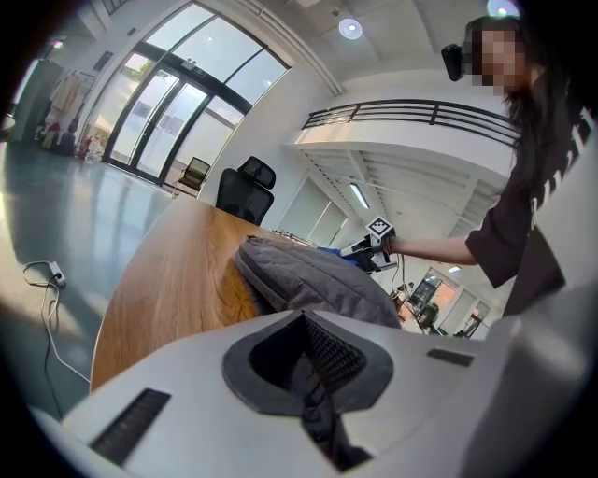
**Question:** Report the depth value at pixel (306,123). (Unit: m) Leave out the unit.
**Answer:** 3.19

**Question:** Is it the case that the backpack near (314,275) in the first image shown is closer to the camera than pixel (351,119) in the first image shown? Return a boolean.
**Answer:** True

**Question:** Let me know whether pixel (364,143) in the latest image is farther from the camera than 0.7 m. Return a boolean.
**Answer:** True

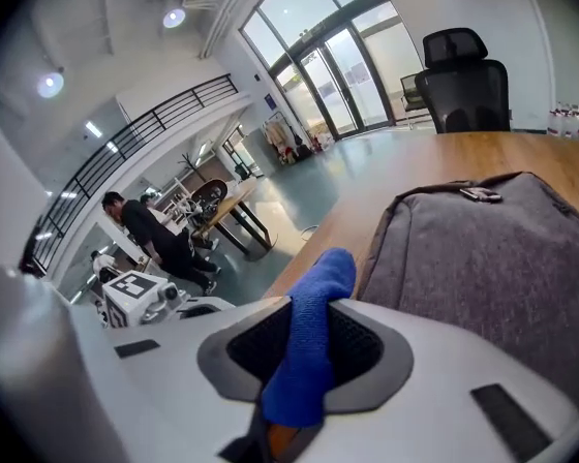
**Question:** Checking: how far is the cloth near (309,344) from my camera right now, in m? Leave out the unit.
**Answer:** 0.09

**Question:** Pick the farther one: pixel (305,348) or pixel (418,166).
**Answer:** pixel (418,166)

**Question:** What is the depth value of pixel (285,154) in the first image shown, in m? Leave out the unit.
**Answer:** 3.43

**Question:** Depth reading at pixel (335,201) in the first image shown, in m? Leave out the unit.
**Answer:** 4.81

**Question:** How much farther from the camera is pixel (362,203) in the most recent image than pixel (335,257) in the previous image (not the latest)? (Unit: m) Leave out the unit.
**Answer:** 0.05

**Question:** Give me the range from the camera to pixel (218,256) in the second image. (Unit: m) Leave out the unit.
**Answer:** 2.72

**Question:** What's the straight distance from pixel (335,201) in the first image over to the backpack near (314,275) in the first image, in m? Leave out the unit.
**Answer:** 4.94

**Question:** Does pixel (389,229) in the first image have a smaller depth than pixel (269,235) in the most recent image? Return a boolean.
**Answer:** True

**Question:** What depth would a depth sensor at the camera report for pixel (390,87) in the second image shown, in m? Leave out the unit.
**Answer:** 2.07

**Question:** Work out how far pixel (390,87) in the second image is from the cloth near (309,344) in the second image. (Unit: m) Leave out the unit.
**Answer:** 4.15

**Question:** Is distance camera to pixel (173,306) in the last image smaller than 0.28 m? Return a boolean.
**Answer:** True

